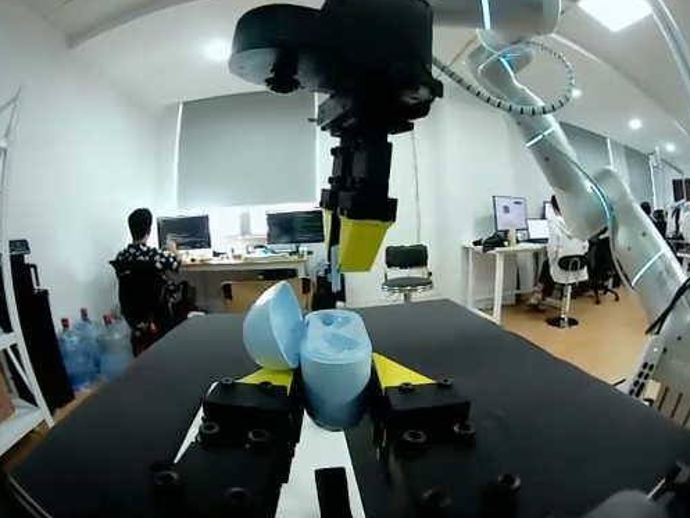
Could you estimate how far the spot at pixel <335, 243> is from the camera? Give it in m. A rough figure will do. About 0.2m
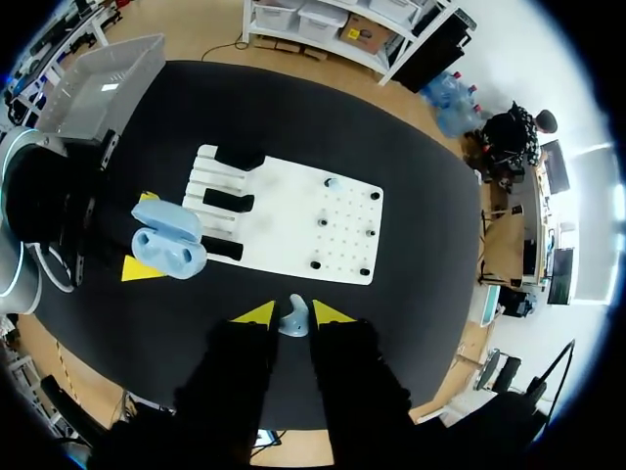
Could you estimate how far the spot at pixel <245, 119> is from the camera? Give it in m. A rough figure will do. About 0.3m
